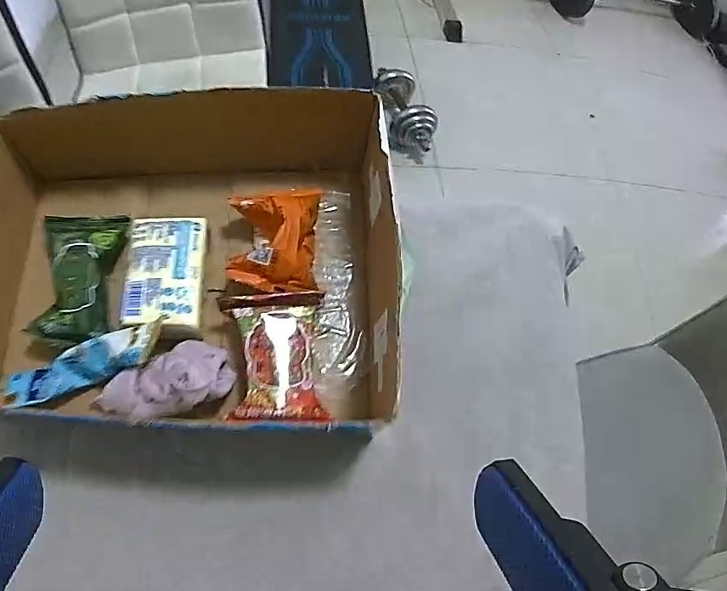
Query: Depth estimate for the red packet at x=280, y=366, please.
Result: ~37.1cm
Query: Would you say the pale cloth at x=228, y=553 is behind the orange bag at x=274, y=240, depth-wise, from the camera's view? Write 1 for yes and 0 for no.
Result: 0
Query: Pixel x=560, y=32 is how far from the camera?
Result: ~175.5cm
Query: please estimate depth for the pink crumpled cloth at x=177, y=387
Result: ~33.8cm
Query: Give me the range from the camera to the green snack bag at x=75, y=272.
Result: ~36.9cm
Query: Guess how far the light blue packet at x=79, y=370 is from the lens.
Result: ~35.5cm
